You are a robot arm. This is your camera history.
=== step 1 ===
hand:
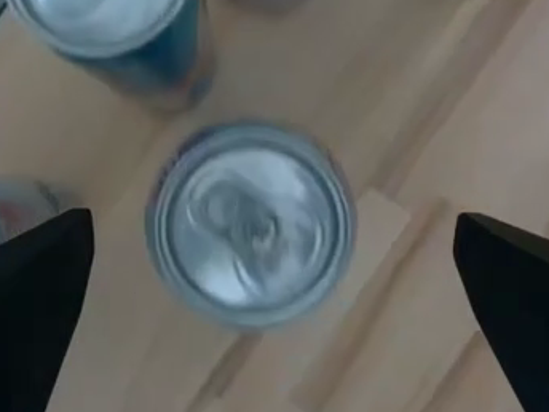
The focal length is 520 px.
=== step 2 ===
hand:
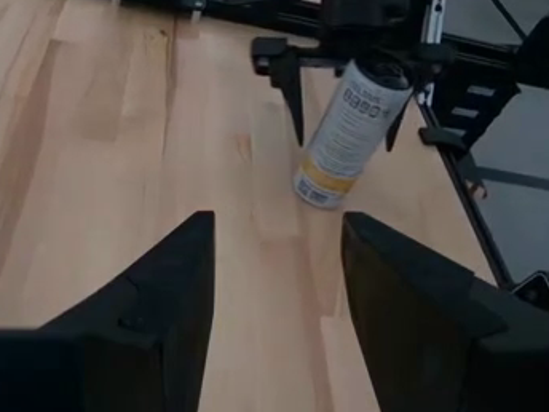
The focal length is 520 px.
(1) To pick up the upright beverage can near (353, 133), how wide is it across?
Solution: about 5.6 cm
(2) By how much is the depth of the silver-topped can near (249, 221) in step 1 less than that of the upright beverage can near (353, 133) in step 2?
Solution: 31.6 cm
